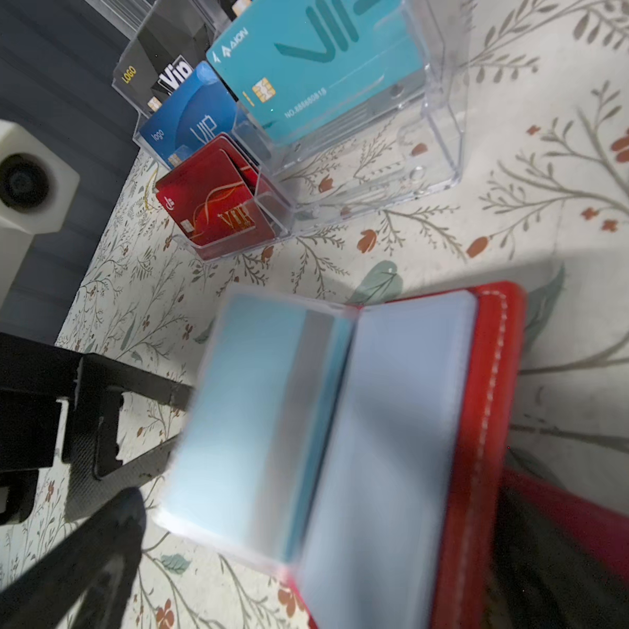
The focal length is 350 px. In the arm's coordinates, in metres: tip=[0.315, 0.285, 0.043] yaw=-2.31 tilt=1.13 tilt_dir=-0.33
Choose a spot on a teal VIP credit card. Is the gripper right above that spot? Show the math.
Teal VIP credit card: at (305, 57)
Where the gripper would land: (353, 509)
Error right in the image ≈ 0.012 m (as if seen from straight overhead; perspective puts the point's pixel left of the landing spot)
Error up in the image ≈ 0.161 m
Image right, in the arm's axes = (cos(yaw), sin(yaw)) = (cos(-2.31), sin(-2.31)) = (-0.674, -0.739)
Image up, in the arm's axes = (-sin(yaw), cos(yaw)) = (0.739, -0.674)
Move = error right · image right + error up · image up = 0.012 · (-0.674, -0.739) + 0.161 · (0.739, -0.674) = (0.111, -0.117) m
New position = tip + move = (0.315, 0.285) + (0.111, -0.117) = (0.426, 0.168) m
Distance to move = √(0.111² + (-0.117)²) = 0.161 m
Lined up (within 0.02 m)? 0.161 ≥ 0.02, so no
